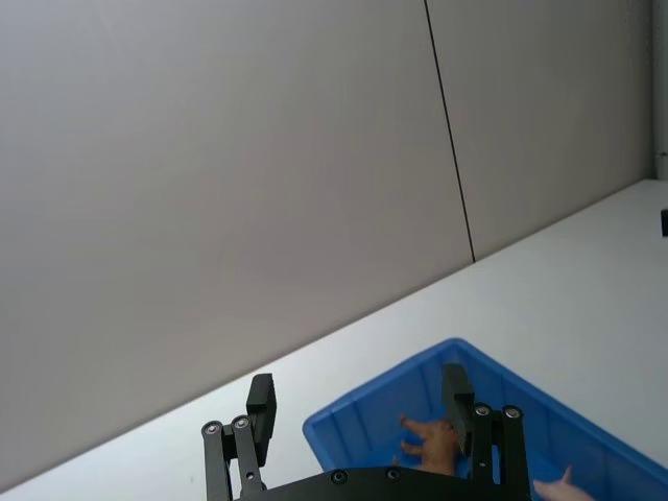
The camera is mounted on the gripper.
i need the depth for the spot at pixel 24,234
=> It's 43.7 cm away.
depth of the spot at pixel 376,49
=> Somewhere near 54.4 cm.
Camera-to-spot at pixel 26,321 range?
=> Somewhere near 45.6 cm.
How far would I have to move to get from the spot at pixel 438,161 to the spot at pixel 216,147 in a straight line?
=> Estimated: 32.4 cm.
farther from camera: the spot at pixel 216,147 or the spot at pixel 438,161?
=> The spot at pixel 438,161, I'd say.
